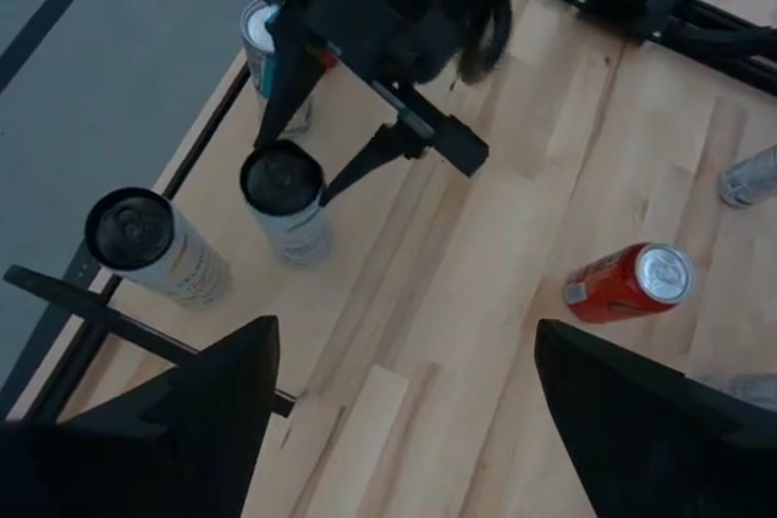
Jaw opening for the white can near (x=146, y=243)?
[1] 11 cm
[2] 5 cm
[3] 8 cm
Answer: [2] 5 cm
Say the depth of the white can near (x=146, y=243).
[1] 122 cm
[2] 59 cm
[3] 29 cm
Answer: [3] 29 cm
